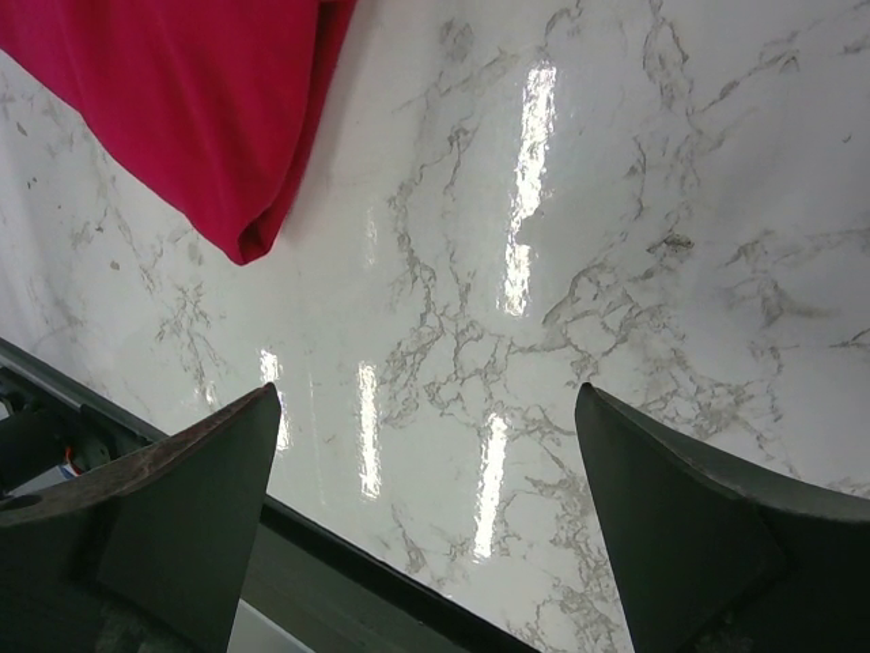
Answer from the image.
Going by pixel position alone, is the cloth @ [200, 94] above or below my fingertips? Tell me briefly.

The cloth @ [200, 94] appears above the fingertips in the photo.

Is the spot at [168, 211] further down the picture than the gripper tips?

No.

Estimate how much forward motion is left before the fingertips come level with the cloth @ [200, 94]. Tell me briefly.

Estimated 110 millimetres.

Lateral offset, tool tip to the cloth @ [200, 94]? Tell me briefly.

Probably 82 millimetres left.

